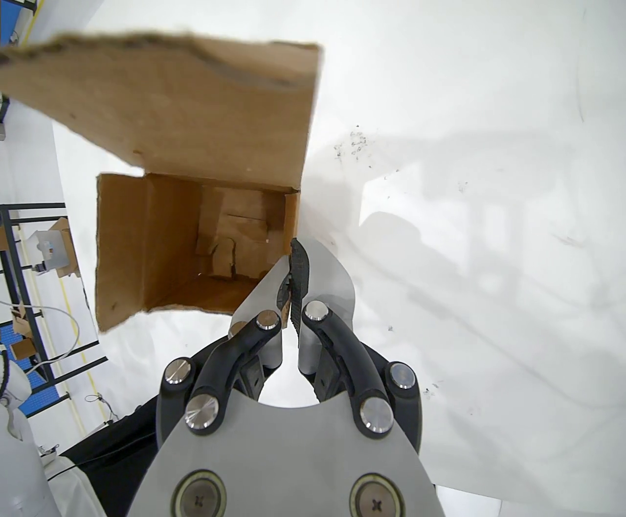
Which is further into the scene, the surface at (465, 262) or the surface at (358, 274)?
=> the surface at (358, 274)
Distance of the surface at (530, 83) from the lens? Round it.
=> 12 centimetres
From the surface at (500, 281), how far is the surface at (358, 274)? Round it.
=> 9 centimetres
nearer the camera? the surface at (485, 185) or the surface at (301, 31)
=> the surface at (485, 185)
